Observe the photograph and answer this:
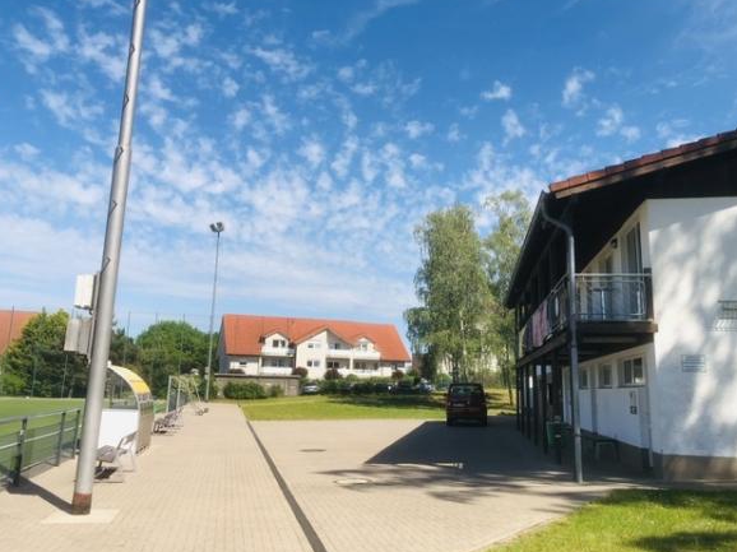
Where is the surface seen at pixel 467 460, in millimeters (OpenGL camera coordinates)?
(2237, -4184, -15773)

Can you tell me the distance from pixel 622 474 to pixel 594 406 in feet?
21.8

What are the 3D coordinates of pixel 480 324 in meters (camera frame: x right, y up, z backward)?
(6.85, -2.98, -42.75)

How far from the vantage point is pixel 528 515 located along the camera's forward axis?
861cm

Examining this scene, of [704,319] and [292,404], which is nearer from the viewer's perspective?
[704,319]

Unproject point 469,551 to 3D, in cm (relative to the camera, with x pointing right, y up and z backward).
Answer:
(99, -269, -680)

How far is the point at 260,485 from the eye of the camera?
460 inches

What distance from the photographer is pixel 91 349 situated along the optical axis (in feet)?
29.1

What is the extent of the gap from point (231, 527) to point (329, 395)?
4993cm

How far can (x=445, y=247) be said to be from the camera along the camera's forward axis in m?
43.9

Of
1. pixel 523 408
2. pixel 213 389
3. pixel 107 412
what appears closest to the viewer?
pixel 107 412

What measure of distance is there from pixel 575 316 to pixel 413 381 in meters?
59.0

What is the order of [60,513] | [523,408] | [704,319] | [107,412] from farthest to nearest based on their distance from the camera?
[523,408], [107,412], [704,319], [60,513]

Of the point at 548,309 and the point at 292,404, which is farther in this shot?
the point at 292,404

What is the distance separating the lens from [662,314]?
481 inches

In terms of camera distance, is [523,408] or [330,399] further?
[330,399]

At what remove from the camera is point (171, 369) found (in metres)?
60.0

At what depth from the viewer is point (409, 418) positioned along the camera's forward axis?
3404cm

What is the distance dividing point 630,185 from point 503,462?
6706 millimetres

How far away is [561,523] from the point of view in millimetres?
7992

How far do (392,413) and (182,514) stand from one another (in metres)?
29.0

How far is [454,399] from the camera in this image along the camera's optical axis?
29.9 metres

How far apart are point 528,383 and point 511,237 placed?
1937 cm
